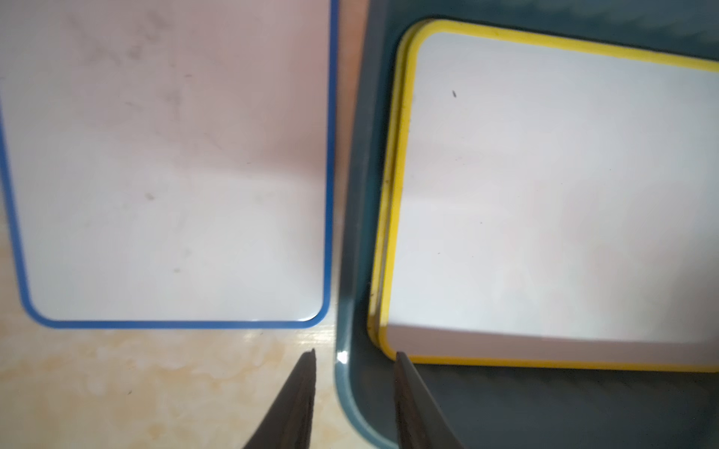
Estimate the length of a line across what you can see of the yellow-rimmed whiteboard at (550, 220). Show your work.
True size ≈ 22.5 cm
Edges: (546, 366), (557, 37)
Size in the image = sqrt((557 - 546)^2 + (366 - 37)^2) = 329 px
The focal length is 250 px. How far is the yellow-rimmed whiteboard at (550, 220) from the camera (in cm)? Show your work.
Distance = focal length * true size / size in the image = 250 * 22.5 / 329 = 17.1 cm
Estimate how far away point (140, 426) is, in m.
0.199
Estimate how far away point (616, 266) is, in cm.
18.9
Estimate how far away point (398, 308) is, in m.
0.186
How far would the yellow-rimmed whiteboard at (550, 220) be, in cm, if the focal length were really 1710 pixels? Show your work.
Distance = focal length * true size / size in the image = 1710 * 22.5 / 329 = 116.9 cm
